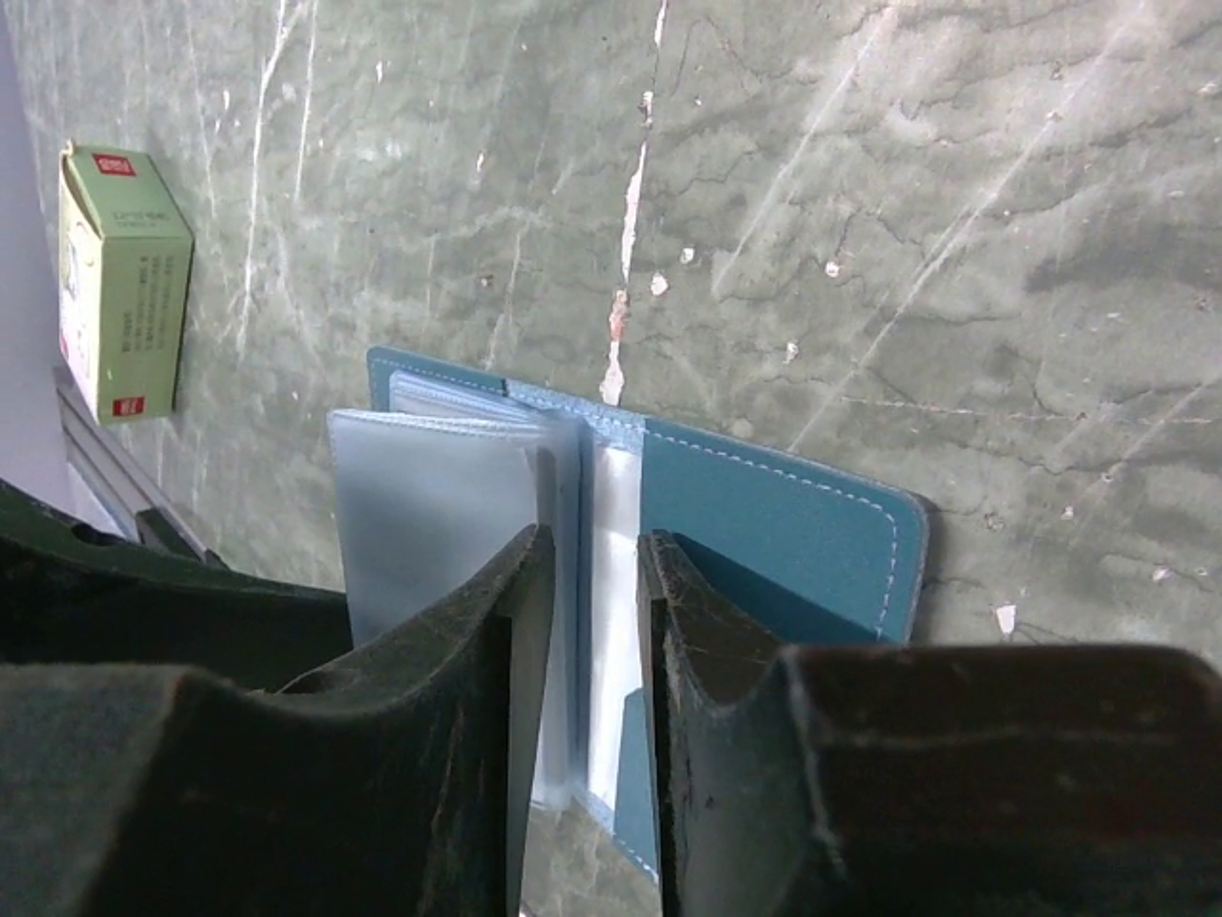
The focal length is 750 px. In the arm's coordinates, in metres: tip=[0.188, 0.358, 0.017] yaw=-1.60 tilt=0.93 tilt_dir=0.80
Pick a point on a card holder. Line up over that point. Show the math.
Card holder: at (783, 516)
Where the gripper would land: (636, 527)
Gap right in the picture ≈ 0.034 m
Gap up in the picture ≈ 0.011 m
Picture right, in the arm's axes = (cos(yaw), sin(yaw)) = (cos(-1.60), sin(-1.60)) = (-0.029, -1.000)
Picture up, in the arm's axes = (-sin(yaw), cos(yaw)) = (1.000, -0.029)
Move = gap right * picture right + gap up * picture up = 0.034 * (-0.029, -1.000) + 0.011 * (1.000, -0.029) = (0.010, -0.034) m
New position = tip + move = (0.188, 0.358) + (0.010, -0.034) = (0.198, 0.324) m
Distance to move = sqrt(0.010^2 + (-0.034)^2) = 0.035 m
Lined up to begin with (within 0.02 m)? 0.035 >= 0.02, so no
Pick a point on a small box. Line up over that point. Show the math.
Small box: at (125, 277)
Where the gripper would land: (636, 527)
Gap right in the picture ≈ -0.256 m
Gap up in the picture ≈ 0.037 m
Picture right, in the arm's axes = (cos(yaw), sin(yaw)) = (cos(-1.60), sin(-1.60)) = (-0.029, -1.000)
Picture up, in the arm's axes = (-sin(yaw), cos(yaw)) = (1.000, -0.029)
Move = gap right * picture right + gap up * picture up = -0.256 * (-0.029, -1.000) + 0.037 * (1.000, -0.029) = (0.044, 0.255) m
New position = tip + move = (0.188, 0.358) + (0.044, 0.255) = (0.232, 0.613) m
Distance to move = sqrt(0.044^2 + 0.255^2) = 0.259 m
Lined up to begin with (within 0.02 m)? 0.259 >= 0.02, so no
